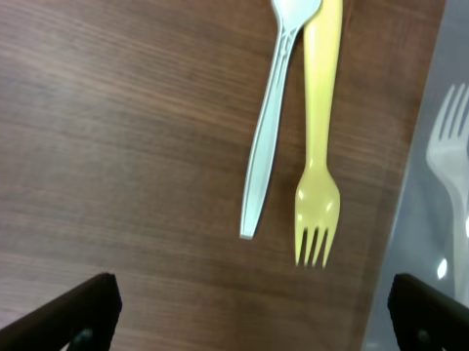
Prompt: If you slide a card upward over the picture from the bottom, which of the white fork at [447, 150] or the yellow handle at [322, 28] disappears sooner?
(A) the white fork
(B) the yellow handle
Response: A

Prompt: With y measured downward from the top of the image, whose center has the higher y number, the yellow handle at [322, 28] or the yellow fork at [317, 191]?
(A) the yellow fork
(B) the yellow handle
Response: A

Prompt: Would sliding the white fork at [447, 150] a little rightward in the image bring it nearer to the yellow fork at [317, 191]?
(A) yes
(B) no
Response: B

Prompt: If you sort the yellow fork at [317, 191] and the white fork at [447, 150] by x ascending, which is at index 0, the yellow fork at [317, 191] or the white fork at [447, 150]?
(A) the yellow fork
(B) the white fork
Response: A

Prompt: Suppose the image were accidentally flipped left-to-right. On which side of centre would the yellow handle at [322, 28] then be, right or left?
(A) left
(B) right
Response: A

